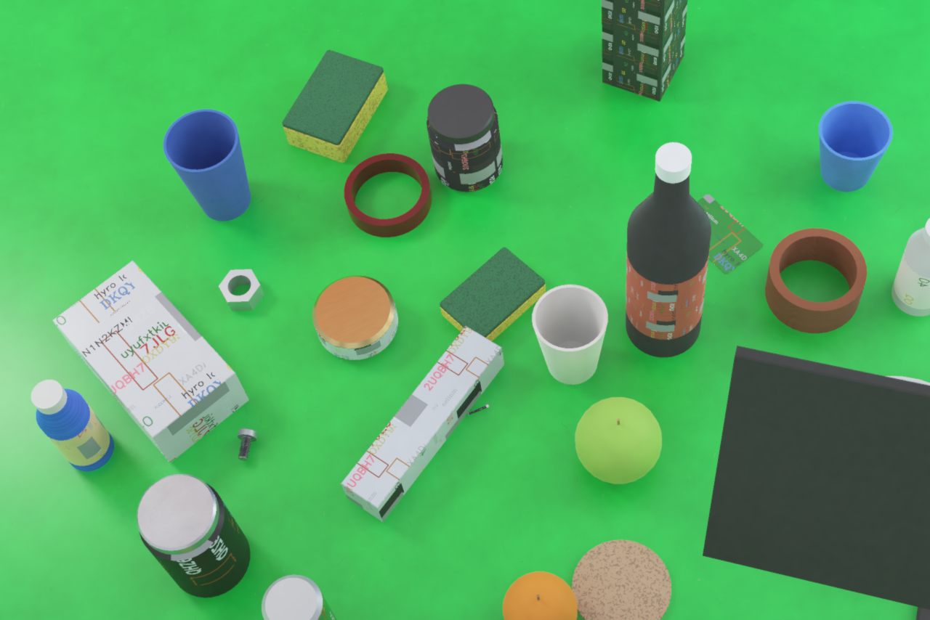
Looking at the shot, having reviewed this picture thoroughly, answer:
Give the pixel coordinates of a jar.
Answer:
(192,535)

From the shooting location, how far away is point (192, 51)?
1723mm

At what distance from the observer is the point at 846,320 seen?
4.830ft

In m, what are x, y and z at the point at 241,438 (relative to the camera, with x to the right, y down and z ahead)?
(-0.224, 0.129, 1.470)

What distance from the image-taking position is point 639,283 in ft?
4.49

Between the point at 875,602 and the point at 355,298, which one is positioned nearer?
the point at 875,602

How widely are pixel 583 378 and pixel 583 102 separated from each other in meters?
0.35

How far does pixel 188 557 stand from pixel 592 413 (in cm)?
39.4

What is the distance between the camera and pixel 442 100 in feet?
5.01

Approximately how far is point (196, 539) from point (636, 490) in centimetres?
42.1

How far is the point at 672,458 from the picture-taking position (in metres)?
1.43

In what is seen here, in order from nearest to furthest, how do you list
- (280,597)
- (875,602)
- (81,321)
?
(280,597)
(875,602)
(81,321)

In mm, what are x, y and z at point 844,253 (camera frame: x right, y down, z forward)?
(382, -57, 1476)

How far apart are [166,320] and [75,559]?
0.25m

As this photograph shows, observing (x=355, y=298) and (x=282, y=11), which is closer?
(x=355, y=298)

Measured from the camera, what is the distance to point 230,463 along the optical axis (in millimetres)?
1466

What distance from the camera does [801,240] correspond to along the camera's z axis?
147.9 centimetres

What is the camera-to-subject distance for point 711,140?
1.60m

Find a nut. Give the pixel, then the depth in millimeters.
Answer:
(239,280), 1555 millimeters
